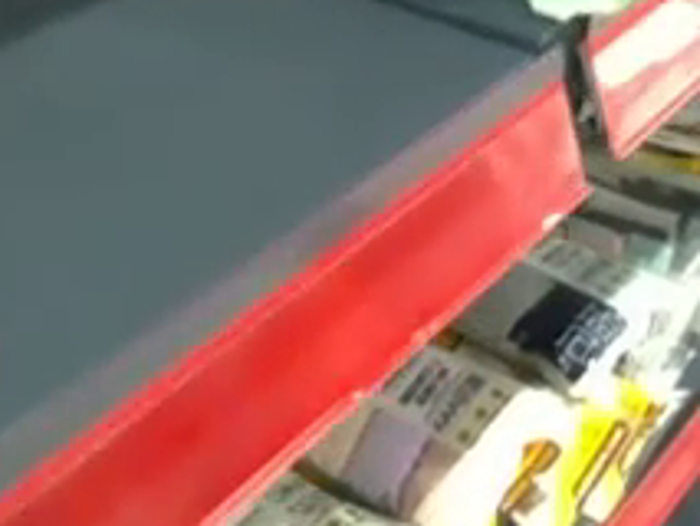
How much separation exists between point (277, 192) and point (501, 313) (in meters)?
0.505

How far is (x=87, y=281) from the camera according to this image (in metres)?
0.256

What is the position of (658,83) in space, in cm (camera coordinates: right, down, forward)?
(10.6, -6.1, 38.6)

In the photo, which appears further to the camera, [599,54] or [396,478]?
[396,478]

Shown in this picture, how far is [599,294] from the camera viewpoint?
2.505ft

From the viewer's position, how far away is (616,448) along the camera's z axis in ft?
2.388

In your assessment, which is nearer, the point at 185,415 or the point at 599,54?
the point at 185,415

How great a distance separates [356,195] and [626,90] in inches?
5.11

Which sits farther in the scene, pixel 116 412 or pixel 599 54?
pixel 599 54

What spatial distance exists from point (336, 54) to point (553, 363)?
43.2 centimetres

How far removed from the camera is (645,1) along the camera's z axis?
0.380 meters

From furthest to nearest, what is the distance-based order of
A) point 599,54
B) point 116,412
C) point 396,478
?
point 396,478 > point 599,54 > point 116,412

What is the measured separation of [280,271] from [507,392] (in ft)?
1.554

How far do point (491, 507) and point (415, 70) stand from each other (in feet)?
1.387

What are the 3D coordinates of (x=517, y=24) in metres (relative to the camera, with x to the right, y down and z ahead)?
(0.053, -0.075, 0.358)

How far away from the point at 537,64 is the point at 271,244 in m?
0.118

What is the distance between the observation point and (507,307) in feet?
2.530

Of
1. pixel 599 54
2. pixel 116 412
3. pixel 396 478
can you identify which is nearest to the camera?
pixel 116 412

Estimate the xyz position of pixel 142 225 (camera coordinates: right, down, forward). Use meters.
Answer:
(-0.052, -0.009, 0.274)

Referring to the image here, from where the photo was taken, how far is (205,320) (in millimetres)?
249

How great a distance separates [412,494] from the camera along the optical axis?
0.695 metres

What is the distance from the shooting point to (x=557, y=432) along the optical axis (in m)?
0.715

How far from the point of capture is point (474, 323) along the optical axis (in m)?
0.774
